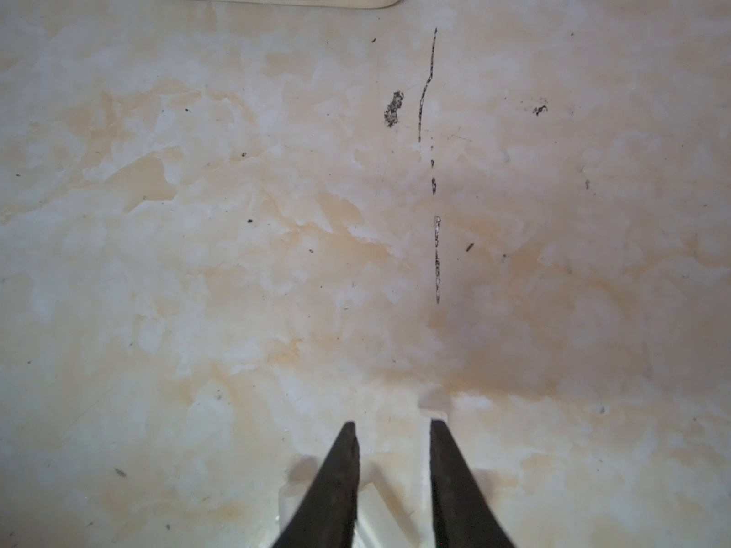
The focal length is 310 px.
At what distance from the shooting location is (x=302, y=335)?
160 mm

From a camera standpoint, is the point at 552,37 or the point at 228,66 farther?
the point at 228,66

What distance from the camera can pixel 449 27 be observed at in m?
0.171

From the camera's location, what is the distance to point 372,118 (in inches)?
6.70

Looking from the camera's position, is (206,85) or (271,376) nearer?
(271,376)

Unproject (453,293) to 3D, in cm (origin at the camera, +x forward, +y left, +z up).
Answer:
(15.1, -4.5, -0.9)

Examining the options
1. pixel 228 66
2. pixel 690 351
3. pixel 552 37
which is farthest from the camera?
pixel 228 66

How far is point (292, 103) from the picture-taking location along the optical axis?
17.8cm

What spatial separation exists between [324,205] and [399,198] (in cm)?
4.1

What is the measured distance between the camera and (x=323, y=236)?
16.5 cm

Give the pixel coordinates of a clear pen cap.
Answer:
(381, 518)

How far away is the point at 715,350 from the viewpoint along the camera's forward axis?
12.9 cm

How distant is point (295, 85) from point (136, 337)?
0.505ft

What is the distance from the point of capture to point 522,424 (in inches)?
5.45

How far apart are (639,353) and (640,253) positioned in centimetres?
4.5

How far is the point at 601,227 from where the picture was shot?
0.474 ft

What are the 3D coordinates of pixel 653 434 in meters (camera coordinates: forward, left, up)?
(0.129, -0.132, -0.069)

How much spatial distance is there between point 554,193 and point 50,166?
28.3 centimetres
